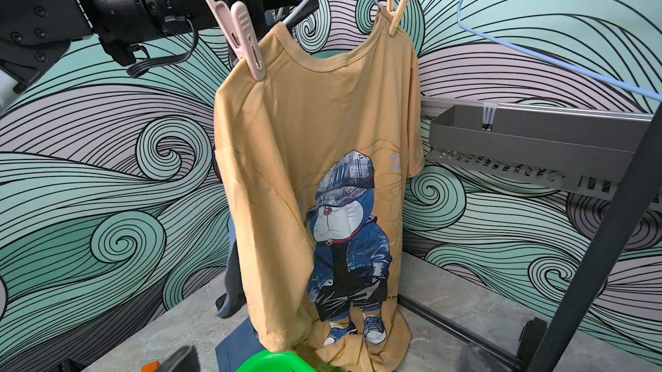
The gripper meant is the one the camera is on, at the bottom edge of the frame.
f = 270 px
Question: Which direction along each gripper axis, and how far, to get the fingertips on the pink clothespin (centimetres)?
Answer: Left: 7.4 cm, up: 10.5 cm and forward: 21.9 cm.

